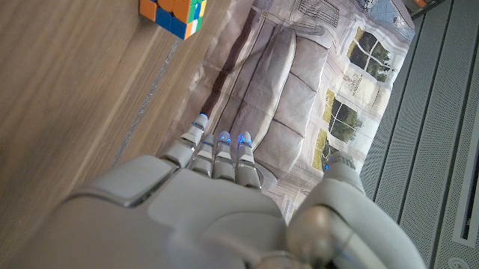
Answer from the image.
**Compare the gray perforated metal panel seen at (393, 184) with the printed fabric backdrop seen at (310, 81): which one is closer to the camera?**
the printed fabric backdrop

